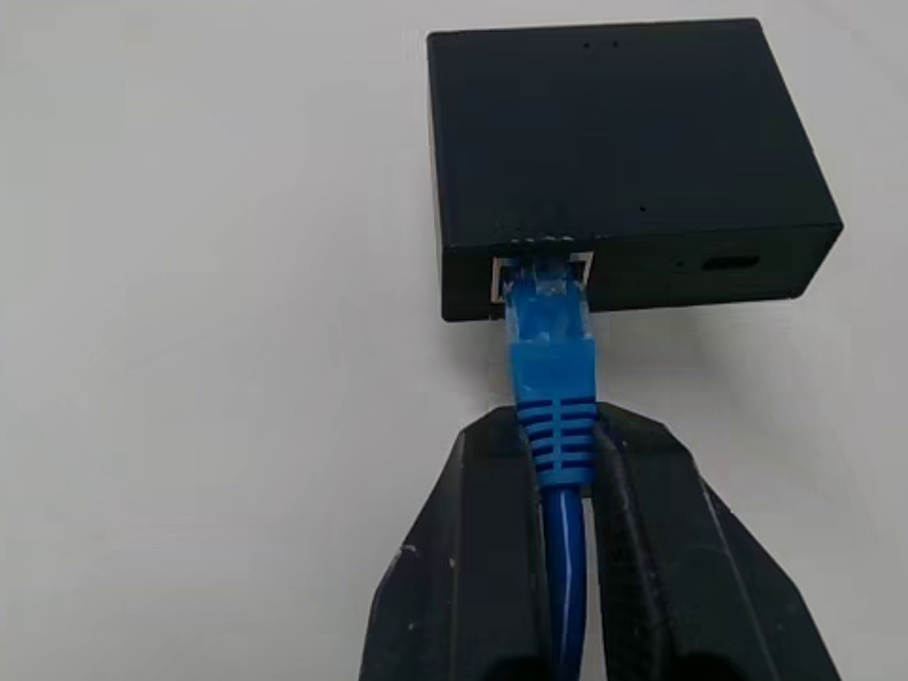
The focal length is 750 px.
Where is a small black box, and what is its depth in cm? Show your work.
Position in the image: (622, 136)
Edge pixels: (436, 177), (814, 154)
Size in pixels = √((814 − 436)² + (177 − 154)²) = 379 px
Actual size ≈ 5.5 cm
Depth = focal length × actual size / size in pixels = 750 × 5.5 / 379 = 10.9 cm
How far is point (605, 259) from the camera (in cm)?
10.4
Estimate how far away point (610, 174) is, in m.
0.10
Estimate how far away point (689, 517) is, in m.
0.07
